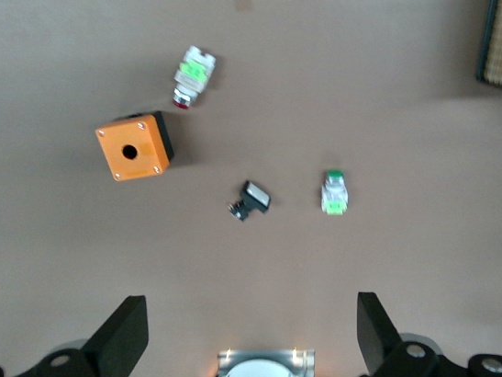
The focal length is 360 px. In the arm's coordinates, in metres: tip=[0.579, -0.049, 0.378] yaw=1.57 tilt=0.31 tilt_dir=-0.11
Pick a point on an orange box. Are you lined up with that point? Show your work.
Orange box: at (134, 142)
Where the gripper would land: (278, 106)
Offset right in the image: about -0.194 m
Offset up in the image: about -0.031 m
Image right, in the arm's axes = (cos(yaw), sin(yaw)) = (cos(1.57), sin(1.57)) = (0.001, 1.000)
Image up, in the arm's axes = (-sin(yaw), cos(yaw)) = (-1.000, 0.001)
Move = offset right * image right + offset up * image up = -0.194 * (0.001, 1.000) + (-0.031) * (-1.000, 0.001) = (0.031, -0.194) m
New position = tip + move = (0.579, -0.049) + (0.031, -0.194) = (0.610, -0.243) m
Distance to move = sqrt(0.031^2 + (-0.194)^2) = 0.196 m
Lined up (within 0.02 m)? 0.196 >= 0.02, so no
